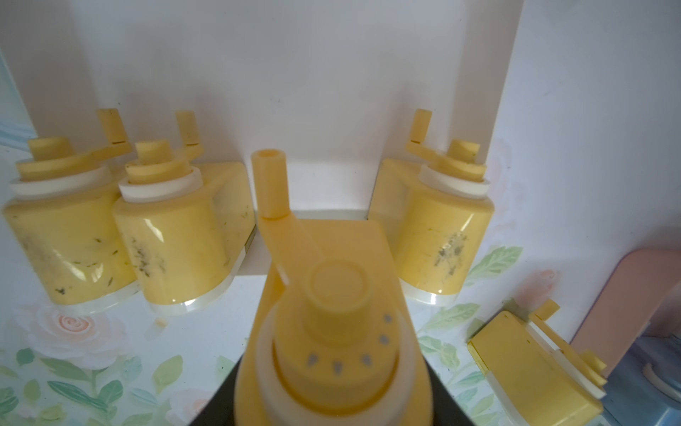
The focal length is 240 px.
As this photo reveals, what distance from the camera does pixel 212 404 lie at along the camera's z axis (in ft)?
0.23

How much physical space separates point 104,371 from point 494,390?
0.41 m

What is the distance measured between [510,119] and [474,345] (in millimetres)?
225

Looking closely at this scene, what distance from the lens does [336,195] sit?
0.20 meters

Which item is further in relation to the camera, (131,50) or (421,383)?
(131,50)

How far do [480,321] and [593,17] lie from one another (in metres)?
0.26

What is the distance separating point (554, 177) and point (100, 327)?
0.45 m

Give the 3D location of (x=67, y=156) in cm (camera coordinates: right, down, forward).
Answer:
(-13.3, -2.3, 11.9)

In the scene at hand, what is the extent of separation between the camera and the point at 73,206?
111 mm

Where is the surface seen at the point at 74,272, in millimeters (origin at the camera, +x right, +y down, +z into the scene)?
(-128, 30, 117)

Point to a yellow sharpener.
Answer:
(331, 324)

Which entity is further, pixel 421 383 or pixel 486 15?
pixel 486 15

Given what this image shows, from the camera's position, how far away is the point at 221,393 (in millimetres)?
70

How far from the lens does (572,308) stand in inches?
10.53

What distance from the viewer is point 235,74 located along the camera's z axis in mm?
165

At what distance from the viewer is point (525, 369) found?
218mm

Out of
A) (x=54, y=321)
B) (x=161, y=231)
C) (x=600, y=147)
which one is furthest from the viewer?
(x=54, y=321)

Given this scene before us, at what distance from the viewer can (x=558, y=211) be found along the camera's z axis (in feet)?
0.72
